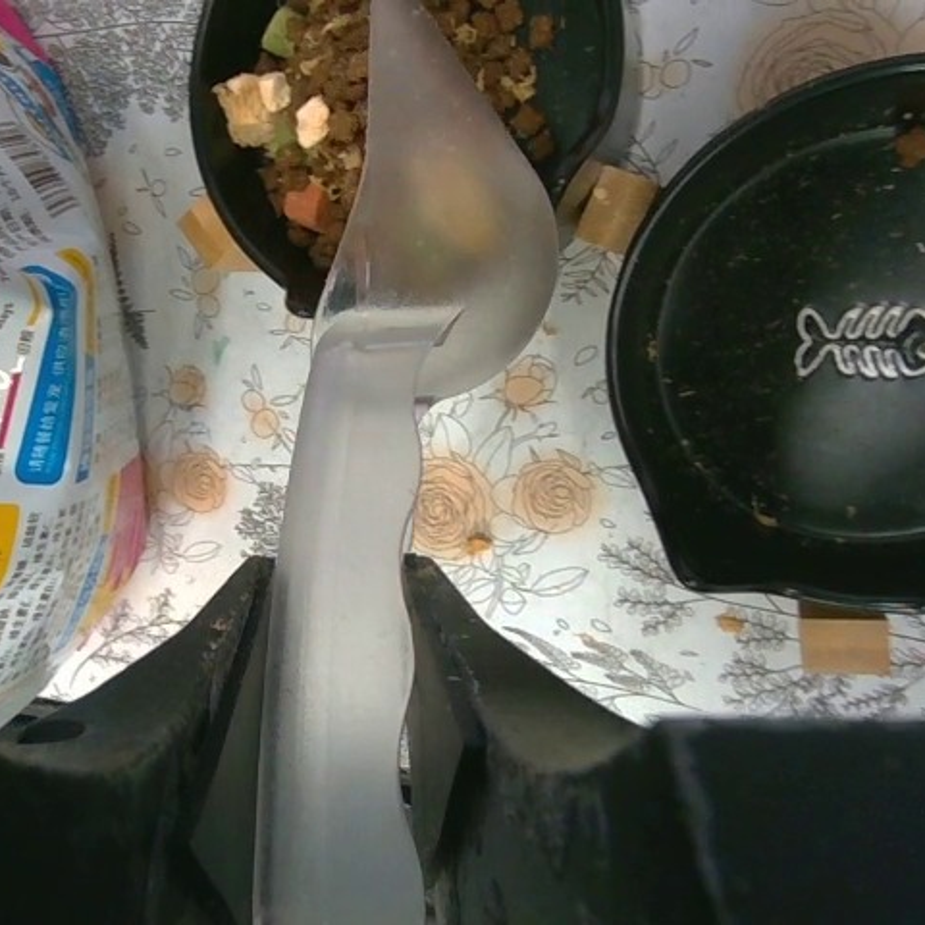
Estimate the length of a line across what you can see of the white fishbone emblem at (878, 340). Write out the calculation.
True size ≈ 2.0 cm
Opposite edges: (878, 303), (878, 380)
Size in the image = 380 − 303 = 77 px
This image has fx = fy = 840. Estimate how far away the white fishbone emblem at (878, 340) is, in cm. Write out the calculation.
Distance from the camera = focal length × true size / size in the image = 840 × 2.0 / 77 = 21.8 cm
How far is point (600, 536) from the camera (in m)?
0.281
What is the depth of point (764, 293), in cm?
22.3
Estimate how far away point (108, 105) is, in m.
0.331
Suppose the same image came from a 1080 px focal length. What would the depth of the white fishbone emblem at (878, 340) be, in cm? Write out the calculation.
Distance from the camera = focal length × true size / size in the image = 1080 × 2.0 / 77 = 28.1 cm
